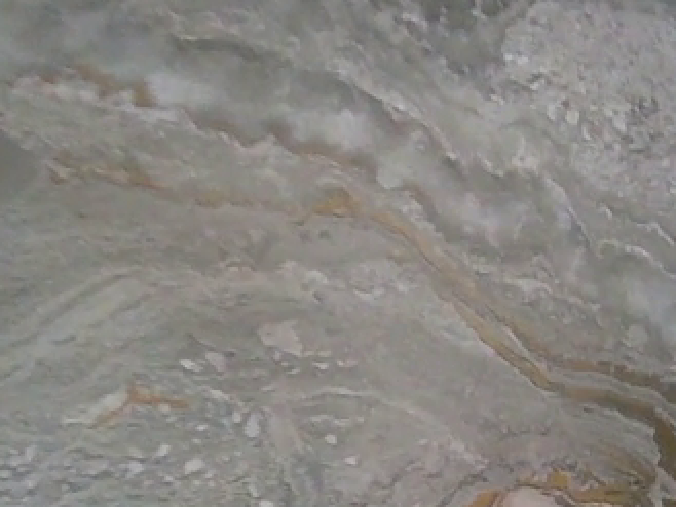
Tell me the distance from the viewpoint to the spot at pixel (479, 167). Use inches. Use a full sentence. The spot at pixel (479, 167) is at a depth of 8 inches.
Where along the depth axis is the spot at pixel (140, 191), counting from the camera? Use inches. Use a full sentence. As far as I can tell, the spot at pixel (140, 191) is 7 inches from the camera.
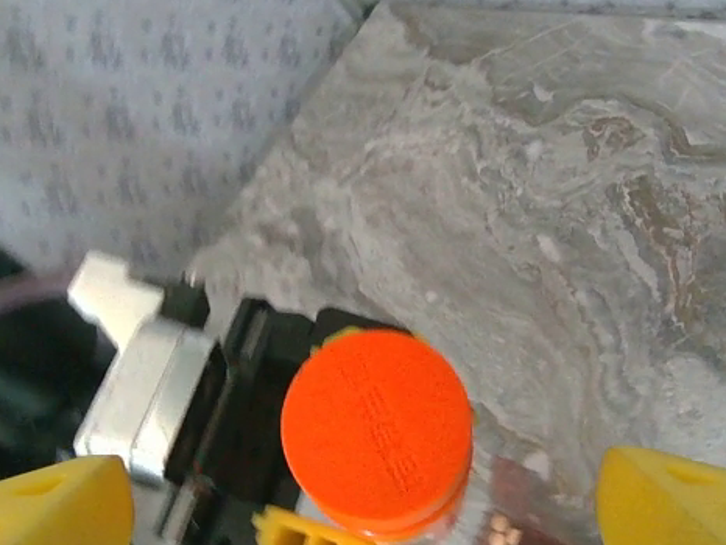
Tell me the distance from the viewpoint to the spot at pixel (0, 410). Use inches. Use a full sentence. The spot at pixel (0, 410) is at a depth of 9 inches.
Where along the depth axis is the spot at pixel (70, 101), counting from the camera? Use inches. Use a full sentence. As far as I can tell, the spot at pixel (70, 101) is 28 inches from the camera.
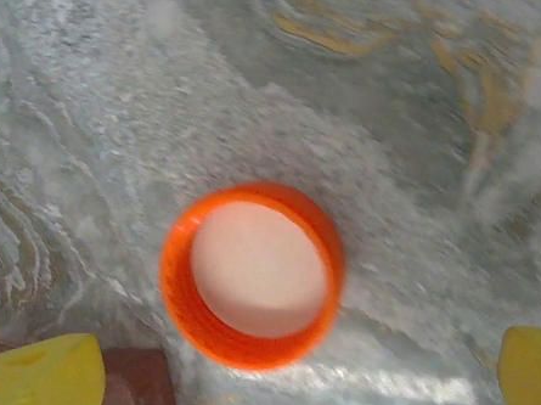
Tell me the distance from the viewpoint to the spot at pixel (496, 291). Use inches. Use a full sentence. The spot at pixel (496, 291) is at a depth of 5 inches.
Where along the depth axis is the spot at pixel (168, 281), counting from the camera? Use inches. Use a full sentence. As far as I can tell, the spot at pixel (168, 281) is 5 inches from the camera.
